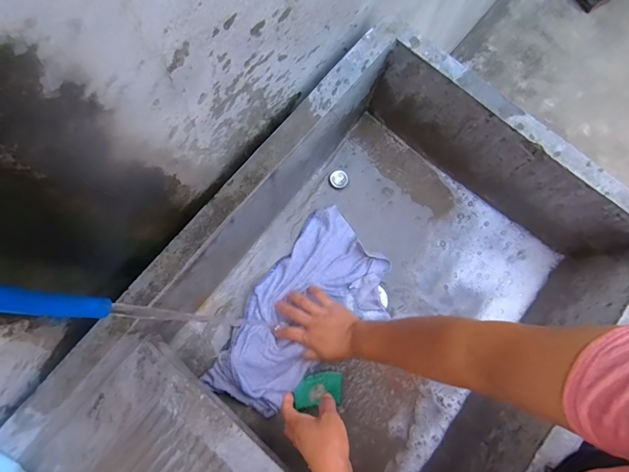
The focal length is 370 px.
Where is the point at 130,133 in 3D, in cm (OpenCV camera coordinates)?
(-14.8, -8.2, 29.3)

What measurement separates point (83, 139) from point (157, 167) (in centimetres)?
10.0

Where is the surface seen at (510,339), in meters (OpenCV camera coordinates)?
(0.184, 0.097, 0.343)

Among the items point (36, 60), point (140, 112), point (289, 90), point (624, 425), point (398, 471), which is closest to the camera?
point (36, 60)

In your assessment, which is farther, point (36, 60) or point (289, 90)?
point (289, 90)

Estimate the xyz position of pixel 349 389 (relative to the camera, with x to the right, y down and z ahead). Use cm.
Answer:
(5.9, 26.1, 62.3)

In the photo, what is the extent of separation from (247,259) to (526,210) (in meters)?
0.495

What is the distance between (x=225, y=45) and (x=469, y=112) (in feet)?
1.279

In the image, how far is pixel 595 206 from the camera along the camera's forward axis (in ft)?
1.729

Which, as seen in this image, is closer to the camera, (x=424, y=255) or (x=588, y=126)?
(x=424, y=255)

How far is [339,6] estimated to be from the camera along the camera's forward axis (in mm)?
452

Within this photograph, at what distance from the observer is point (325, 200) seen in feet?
2.251

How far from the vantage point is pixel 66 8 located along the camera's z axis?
7.57 inches

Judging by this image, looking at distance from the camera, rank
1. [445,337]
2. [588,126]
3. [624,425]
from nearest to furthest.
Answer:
[624,425], [445,337], [588,126]

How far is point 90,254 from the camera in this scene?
0.368 metres

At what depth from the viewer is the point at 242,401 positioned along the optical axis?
0.595 metres

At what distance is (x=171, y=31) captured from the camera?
0.261m

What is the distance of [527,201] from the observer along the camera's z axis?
0.615 meters

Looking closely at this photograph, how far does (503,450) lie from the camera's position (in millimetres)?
481

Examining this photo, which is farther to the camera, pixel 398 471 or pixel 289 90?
pixel 398 471

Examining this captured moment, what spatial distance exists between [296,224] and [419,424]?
404 mm

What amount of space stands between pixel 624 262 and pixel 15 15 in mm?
705

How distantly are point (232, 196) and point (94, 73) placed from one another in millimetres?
247
